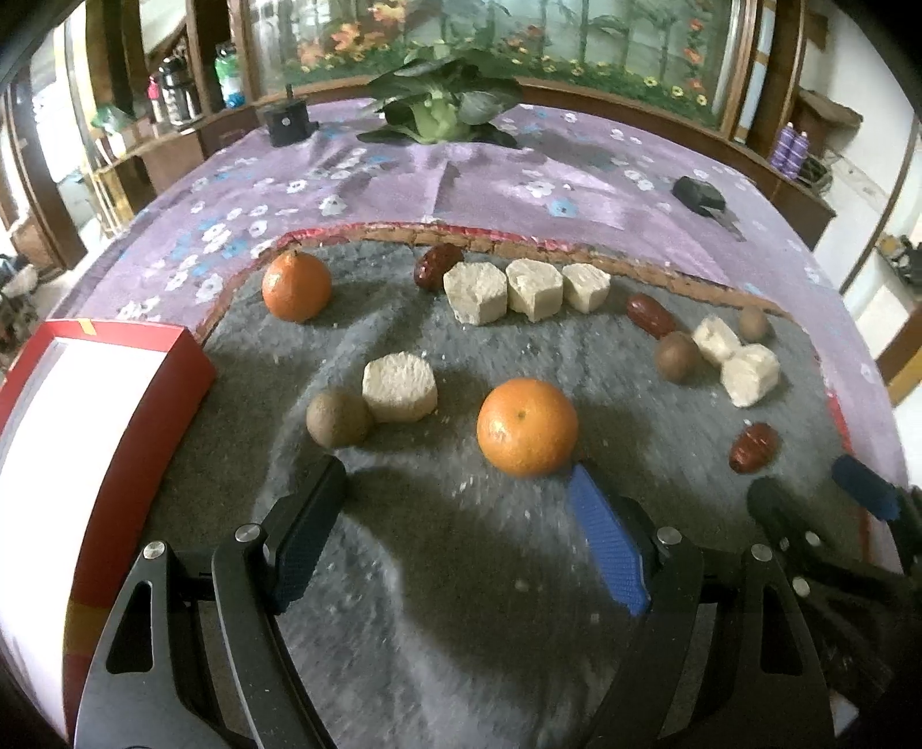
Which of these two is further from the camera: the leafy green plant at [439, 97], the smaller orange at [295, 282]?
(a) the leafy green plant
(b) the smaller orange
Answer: (a)
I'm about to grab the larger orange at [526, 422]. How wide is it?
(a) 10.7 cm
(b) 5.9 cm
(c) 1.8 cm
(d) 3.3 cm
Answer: (d)
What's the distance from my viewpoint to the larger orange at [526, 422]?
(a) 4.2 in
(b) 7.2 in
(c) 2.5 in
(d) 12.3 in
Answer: (a)
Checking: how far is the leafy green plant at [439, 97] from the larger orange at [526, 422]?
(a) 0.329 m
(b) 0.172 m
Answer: (a)
